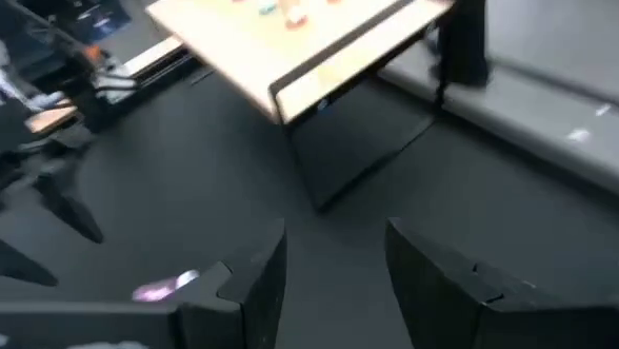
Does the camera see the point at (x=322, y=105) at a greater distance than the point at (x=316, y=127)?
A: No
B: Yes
A
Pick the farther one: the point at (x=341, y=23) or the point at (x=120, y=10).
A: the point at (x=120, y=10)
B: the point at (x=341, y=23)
A
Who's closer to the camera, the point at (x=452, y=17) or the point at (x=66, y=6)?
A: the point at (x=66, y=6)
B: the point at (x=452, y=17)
B
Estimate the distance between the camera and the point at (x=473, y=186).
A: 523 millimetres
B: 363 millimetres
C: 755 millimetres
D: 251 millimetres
B
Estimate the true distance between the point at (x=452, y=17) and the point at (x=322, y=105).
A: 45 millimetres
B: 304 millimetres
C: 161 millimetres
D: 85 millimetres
C
